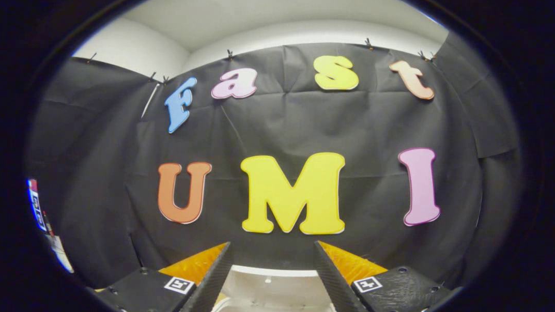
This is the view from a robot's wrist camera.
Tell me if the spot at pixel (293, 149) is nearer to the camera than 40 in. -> yes
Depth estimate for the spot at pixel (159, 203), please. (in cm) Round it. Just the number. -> 60
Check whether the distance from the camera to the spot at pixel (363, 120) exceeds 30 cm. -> yes
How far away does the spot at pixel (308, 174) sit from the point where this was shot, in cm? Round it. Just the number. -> 52
